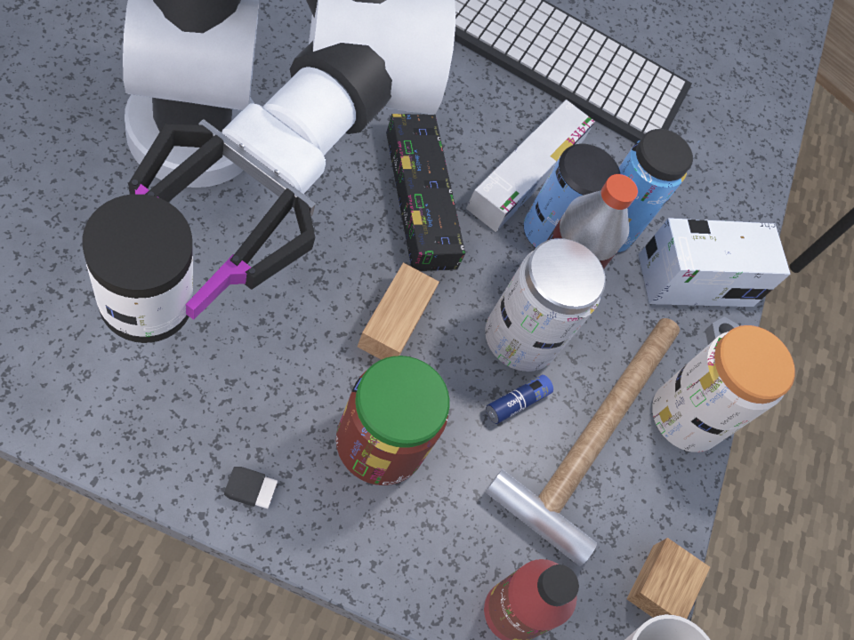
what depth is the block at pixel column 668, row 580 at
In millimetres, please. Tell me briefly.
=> Roughly 845 mm.
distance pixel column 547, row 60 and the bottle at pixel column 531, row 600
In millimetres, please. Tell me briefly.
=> They're about 672 mm apart.
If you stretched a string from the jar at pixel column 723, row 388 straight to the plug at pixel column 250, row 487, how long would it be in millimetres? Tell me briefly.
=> Roughly 433 mm in a straight line.
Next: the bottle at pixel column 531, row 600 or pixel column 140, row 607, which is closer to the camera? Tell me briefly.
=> The bottle at pixel column 531, row 600 is in front.
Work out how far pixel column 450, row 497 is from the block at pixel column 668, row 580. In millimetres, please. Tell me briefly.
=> Roughly 212 mm in a straight line.
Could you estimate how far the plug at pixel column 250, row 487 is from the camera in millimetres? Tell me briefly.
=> About 817 mm from the camera.
